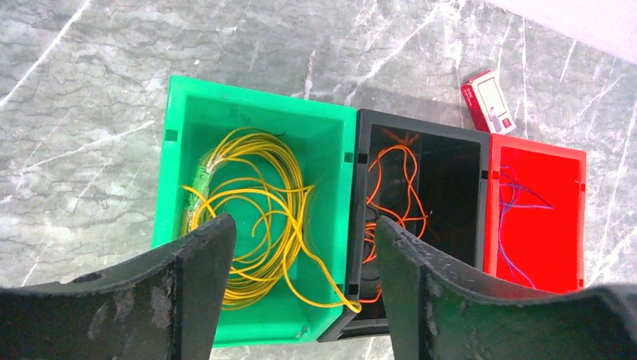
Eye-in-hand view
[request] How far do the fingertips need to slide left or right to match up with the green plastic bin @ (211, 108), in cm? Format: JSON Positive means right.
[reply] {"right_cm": -6.2}
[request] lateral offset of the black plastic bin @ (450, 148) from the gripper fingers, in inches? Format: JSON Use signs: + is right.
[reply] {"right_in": 4.7}
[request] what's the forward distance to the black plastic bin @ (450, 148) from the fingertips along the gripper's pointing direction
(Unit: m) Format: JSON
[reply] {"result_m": 0.121}
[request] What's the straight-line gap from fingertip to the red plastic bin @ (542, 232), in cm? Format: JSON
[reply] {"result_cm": 29.6}
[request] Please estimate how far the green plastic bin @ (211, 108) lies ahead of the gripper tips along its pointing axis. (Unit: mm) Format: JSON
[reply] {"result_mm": 85}
